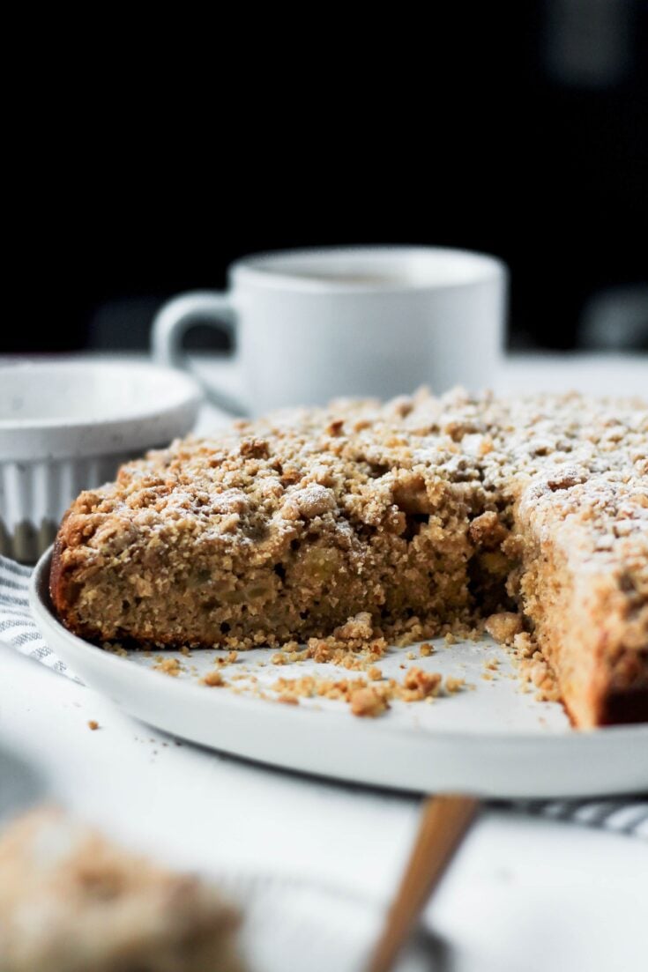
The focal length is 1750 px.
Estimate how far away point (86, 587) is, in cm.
46.8
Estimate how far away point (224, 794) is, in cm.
42.4
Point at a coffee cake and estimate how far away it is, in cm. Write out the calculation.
Pixel: (382, 536)
Opposite edges: (60, 536), (644, 530)
Size in the image = sqrt((644 - 60)^2 + (536 - 530)^2) = 584 px
True size: about 16.2 cm
Distance = focal length * true size / size in the image = 1750 * 16.2 / 584 = 48.5 cm
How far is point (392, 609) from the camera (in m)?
0.494
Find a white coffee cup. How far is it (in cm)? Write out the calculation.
Pixel: (348, 324)
Opposite edges: (152, 337), (503, 313)
Size in the image = sqrt((503 - 152)^2 + (337 - 313)^2) = 352 px
True size: about 12.4 cm
Distance = focal length * true size / size in the image = 1750 * 12.4 / 352 = 61.6 cm
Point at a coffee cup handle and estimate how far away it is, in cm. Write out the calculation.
Pixel: (181, 324)
Opposite edges: (181, 293), (227, 411)
Size in the image = sqrt((227 - 181)^2 + (411 - 293)^2) = 127 px
True size: about 4.7 cm
Distance = focal length * true size / size in the image = 1750 * 4.7 / 127 = 64.8 cm
